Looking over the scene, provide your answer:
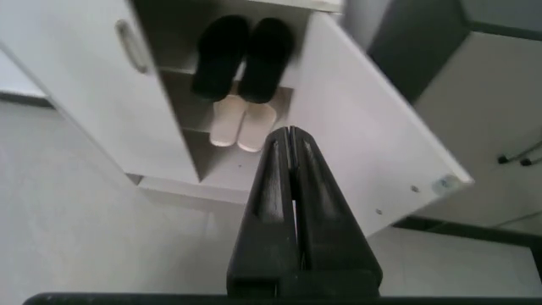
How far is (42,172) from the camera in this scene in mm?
1117

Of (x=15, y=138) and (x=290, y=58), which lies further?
(x=15, y=138)

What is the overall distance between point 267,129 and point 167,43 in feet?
1.080

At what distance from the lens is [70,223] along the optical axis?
1.024 metres

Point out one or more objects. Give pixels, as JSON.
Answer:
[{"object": "open door", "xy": [382, 135]}, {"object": "black slippers", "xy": [241, 55]}]

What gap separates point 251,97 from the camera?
0.579 m

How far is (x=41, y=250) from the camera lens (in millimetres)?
995

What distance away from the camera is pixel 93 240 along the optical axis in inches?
39.50

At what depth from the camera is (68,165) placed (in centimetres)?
113.2

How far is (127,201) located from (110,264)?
23.0 centimetres

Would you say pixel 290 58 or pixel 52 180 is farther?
pixel 52 180

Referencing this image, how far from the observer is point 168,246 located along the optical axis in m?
1.005

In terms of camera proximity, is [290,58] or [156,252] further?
[156,252]

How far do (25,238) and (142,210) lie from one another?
0.424 metres

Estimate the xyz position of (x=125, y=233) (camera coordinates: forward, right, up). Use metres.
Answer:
(1.017, -0.526, -0.306)

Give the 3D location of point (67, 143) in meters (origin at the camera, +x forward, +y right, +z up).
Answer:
(1.170, -0.855, 0.030)

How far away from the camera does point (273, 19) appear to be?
0.609 meters

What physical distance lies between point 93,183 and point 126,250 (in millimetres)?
311
